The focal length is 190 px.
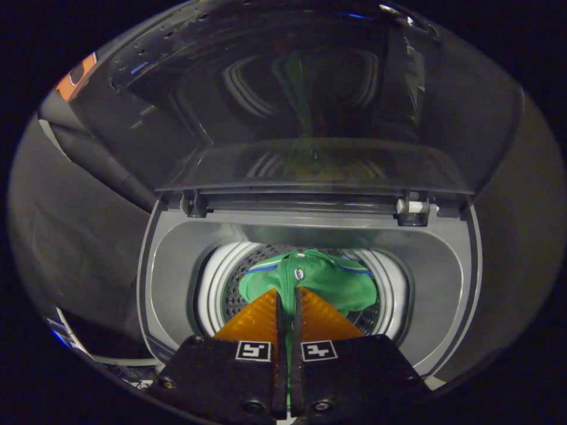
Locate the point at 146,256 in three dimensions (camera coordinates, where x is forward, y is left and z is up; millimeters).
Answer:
(203, 188, -68)

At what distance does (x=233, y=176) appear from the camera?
0.549 ft

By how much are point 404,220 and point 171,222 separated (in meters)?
0.259

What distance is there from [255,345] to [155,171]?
202 millimetres

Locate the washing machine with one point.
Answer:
(173, 265)

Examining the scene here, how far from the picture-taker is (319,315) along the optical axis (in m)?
0.094

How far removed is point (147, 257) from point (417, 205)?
0.319 meters

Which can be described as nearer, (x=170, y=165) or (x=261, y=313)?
(x=261, y=313)

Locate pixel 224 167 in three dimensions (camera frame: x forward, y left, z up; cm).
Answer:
(15.8, 5.3, 4.5)

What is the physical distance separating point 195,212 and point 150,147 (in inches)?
4.05

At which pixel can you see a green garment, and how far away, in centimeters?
[324,280], 13.4 centimeters

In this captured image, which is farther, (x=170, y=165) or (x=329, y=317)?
(x=170, y=165)

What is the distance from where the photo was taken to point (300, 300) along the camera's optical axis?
11.2cm

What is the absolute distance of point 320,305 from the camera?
0.345 feet

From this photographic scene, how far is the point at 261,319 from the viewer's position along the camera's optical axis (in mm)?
91

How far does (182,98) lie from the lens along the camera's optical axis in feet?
0.287

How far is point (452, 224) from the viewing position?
4.99 inches

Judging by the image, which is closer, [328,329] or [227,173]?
[328,329]

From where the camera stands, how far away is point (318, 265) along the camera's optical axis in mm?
141
